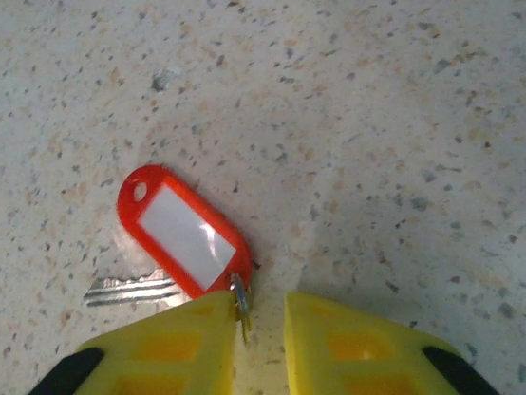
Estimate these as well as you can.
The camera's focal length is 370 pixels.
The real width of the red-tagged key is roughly 0.022 m.
